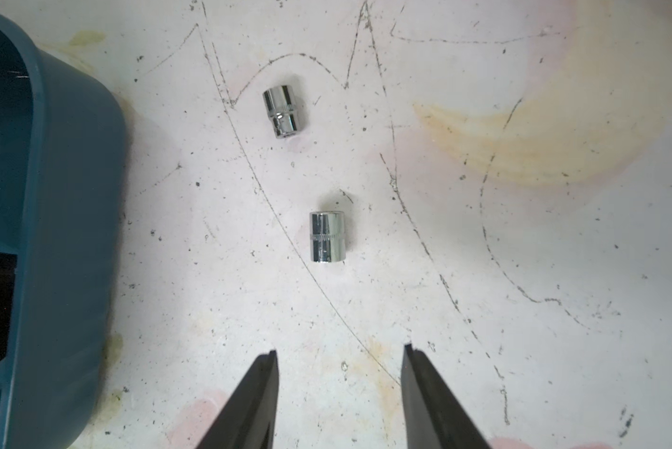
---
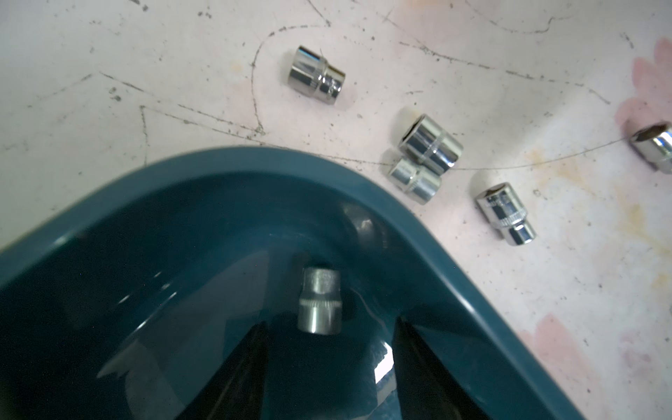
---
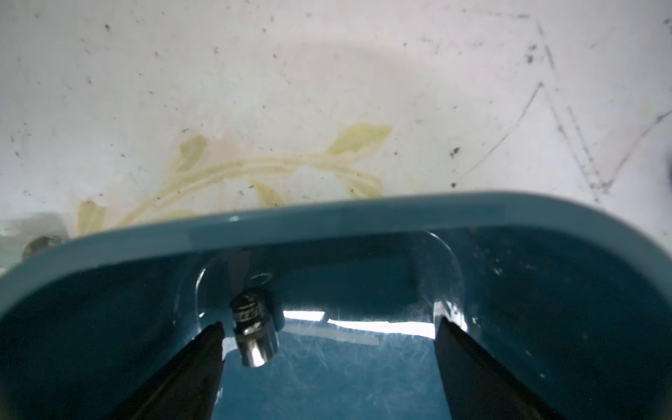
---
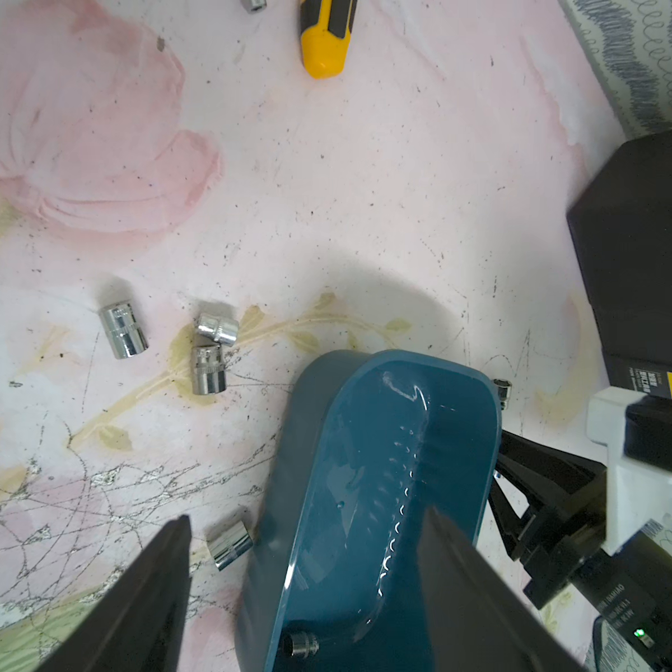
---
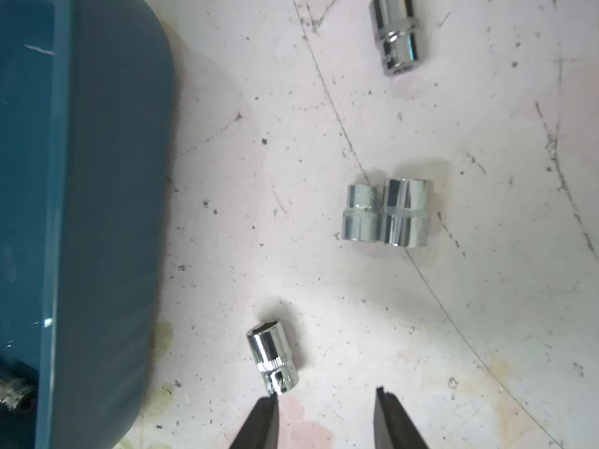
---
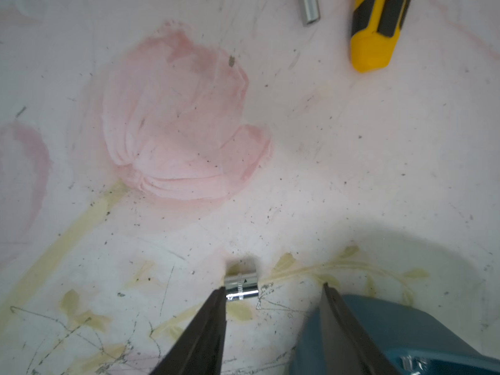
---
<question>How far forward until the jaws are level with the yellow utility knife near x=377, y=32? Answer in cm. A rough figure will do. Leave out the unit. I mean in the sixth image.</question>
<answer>10</answer>
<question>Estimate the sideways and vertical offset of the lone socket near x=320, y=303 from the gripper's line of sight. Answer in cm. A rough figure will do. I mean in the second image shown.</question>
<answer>0 to the left, then 1 up</answer>
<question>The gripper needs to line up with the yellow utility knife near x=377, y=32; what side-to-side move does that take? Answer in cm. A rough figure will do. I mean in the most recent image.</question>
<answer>7 to the right</answer>
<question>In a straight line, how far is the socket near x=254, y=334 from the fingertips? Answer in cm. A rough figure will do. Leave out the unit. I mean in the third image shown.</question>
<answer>4</answer>
